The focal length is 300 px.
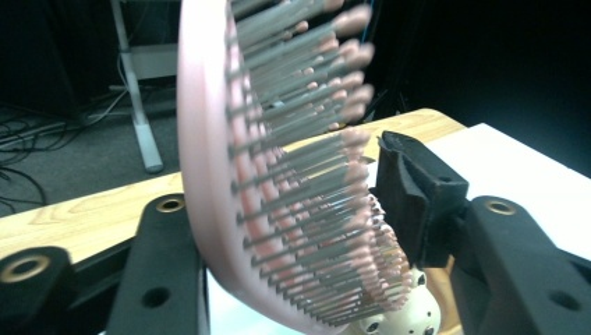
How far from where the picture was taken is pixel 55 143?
54.76 inches

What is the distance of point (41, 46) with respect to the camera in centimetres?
111.2

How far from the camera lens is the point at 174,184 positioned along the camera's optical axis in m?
0.327

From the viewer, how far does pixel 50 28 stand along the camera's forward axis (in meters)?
1.114

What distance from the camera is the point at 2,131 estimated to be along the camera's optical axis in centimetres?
134.7

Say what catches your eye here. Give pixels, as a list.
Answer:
- pink plastic hairbrush (293,173)

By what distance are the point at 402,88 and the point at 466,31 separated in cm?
34.6

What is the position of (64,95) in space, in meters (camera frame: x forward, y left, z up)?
(1.204, 0.926, 0.289)

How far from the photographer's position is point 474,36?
42.09 inches

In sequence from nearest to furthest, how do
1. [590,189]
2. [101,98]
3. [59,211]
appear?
1. [59,211]
2. [590,189]
3. [101,98]

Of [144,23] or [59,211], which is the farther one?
[144,23]

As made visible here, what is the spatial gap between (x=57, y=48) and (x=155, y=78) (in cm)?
62.8

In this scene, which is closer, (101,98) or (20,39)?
(20,39)

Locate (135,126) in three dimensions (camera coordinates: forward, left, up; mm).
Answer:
(1473, 780, 202)

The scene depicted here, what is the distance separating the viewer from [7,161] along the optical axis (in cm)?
127.0

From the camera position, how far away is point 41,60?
1139 mm

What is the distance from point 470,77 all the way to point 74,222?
1250 millimetres

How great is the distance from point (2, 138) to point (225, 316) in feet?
5.461
